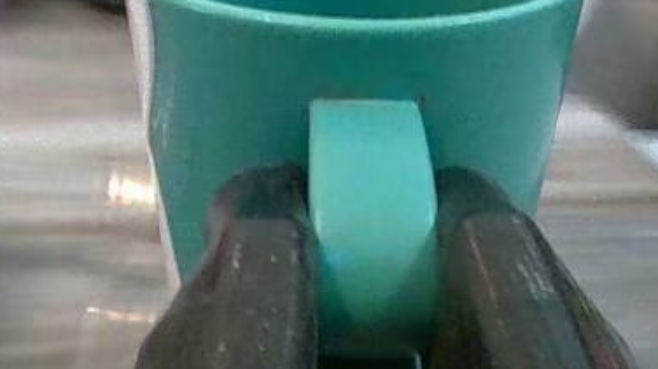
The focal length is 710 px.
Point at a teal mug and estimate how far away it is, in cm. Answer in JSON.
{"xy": [373, 49], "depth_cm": 9.1}
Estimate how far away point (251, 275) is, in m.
0.067
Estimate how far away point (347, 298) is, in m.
0.074
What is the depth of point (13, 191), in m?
0.311
